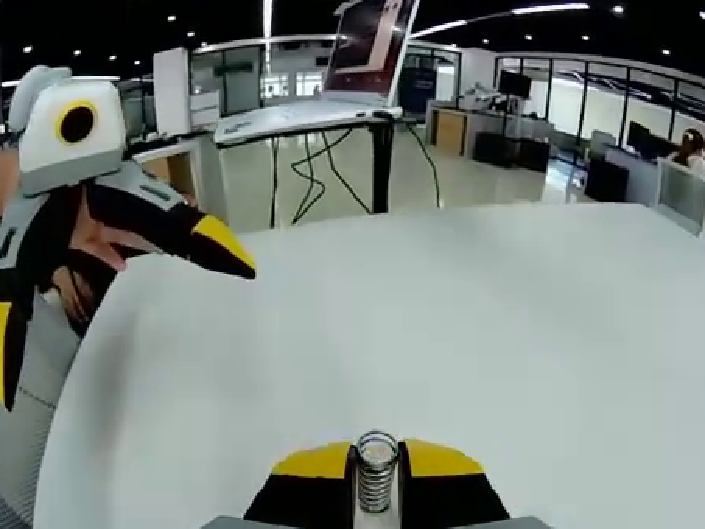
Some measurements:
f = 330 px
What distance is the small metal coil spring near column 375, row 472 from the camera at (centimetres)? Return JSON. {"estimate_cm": 10.6}
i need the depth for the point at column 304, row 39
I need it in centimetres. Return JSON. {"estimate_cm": 460.8}
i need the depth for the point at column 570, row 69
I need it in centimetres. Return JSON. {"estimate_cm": 390.8}
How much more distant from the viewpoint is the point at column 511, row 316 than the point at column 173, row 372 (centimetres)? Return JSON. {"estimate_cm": 4.9}
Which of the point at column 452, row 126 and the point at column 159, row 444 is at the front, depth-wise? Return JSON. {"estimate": "point at column 159, row 444"}
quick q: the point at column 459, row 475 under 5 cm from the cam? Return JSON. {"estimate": false}
